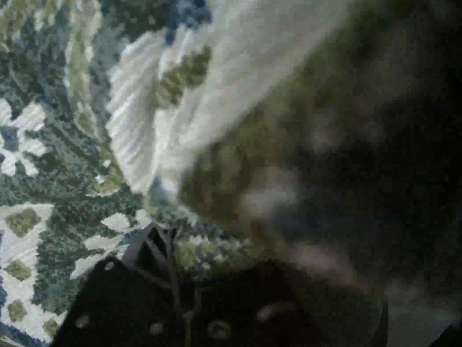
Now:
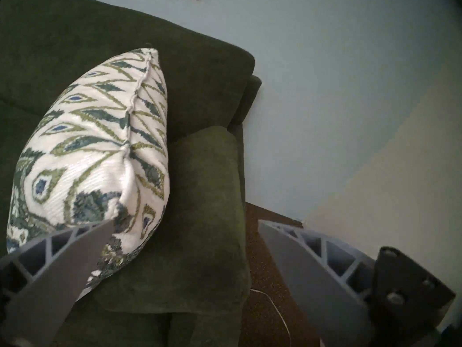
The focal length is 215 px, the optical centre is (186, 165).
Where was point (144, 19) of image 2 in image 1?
out of view
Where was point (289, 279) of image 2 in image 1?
on the gripper
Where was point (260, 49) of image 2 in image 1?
out of view
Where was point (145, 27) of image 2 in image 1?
out of view
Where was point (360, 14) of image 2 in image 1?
out of view
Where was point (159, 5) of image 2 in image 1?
out of view
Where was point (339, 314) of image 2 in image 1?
on the gripper
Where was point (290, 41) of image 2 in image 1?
out of view
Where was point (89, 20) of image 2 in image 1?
out of view
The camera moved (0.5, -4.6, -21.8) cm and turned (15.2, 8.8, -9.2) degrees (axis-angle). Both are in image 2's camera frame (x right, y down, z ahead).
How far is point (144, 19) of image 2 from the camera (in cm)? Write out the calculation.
Same point in image 1: out of view, so can't triangulate
Depth ≈ 64.0 cm
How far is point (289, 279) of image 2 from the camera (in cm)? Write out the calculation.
Same point in image 1: it moves with the camera, so can't triangulate
Depth ≈ 8.3 cm
